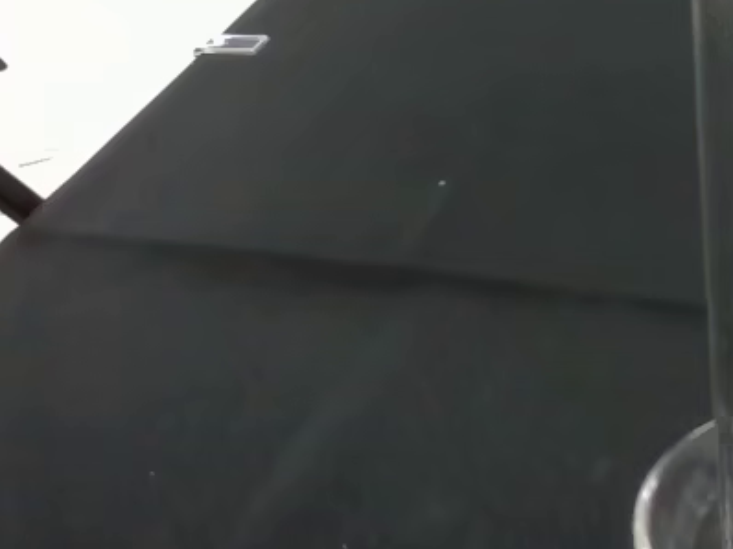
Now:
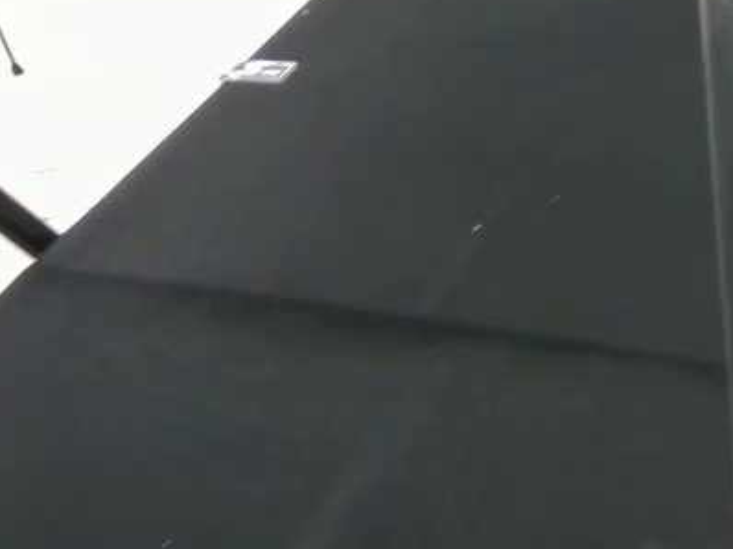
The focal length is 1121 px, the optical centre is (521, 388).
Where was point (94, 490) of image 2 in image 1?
[80, 431]
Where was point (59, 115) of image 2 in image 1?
[43, 109]
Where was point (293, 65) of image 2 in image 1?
[265, 38]
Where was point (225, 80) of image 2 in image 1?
[200, 53]
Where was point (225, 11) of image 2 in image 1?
[206, 4]
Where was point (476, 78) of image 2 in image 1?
[442, 44]
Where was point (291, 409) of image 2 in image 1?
[267, 352]
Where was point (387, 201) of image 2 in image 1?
[357, 160]
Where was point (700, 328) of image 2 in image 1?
[653, 267]
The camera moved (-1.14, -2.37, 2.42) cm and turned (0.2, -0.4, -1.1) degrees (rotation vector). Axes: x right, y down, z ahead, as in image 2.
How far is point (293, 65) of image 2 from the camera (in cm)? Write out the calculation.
Same point in image 1: (265, 38)
Lens distortion: small
Corrected for the turn = (265, 38) rotated by (-0.2, 0.4, 1.1) degrees = (280, 38)
Parallax in y = 38 - 65 = -27 px
Pixels from centre = 38 - 388 = -350 px
Depth = (focal length * move down - pixels from centre * move ahead) / parallax = (1121 * (-2.37) - (-350) * 2.42) / (-27) = (-2656.77 - (-847)) / (-27) = -1809.77 / (-27) = 67.0 cm
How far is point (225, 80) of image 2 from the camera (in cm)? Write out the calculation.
Same point in image 1: (200, 53)
Lens distortion: small
Corrected for the turn = (200, 53) rotated by (-0.2, 0.4, 1.1) degrees = (215, 52)
Parallax in y = 52 - 80 = -28 px
Pixels from centre = 52 - 388 = -336 px
Depth = (focal length * move down - pixels from centre * move ahead) / parallax = (1121 * (-2.37) - (-336) * 2.42) / (-28) = (-2656.77 - (-813.12)) / (-28) = -1843.65 / (-28) = 65.8 cm
